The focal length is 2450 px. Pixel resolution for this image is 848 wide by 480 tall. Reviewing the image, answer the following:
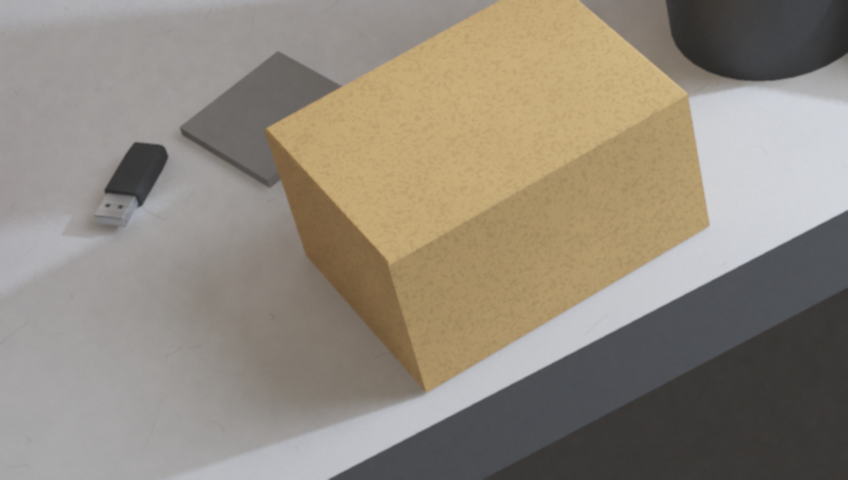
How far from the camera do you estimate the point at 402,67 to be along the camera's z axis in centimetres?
83.4

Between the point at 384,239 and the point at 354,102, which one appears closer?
the point at 384,239

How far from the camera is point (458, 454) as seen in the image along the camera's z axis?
0.522 meters

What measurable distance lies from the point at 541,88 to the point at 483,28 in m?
0.040

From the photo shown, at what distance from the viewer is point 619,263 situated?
82.5cm

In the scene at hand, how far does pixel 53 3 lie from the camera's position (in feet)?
3.297

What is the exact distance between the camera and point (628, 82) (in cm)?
80.5

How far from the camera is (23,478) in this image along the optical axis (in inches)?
32.32

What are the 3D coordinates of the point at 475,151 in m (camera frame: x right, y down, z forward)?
(0.017, -0.029, 0.797)

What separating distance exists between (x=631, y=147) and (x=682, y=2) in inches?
4.08

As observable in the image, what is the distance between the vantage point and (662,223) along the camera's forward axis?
825 mm

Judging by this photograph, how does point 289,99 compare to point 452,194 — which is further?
point 289,99

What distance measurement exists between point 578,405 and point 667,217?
306 millimetres

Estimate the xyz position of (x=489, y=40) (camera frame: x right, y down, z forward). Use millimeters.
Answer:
(22, -68, 835)

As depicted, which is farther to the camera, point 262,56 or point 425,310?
point 262,56

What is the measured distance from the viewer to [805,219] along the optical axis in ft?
2.733

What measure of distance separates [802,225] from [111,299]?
0.245 metres
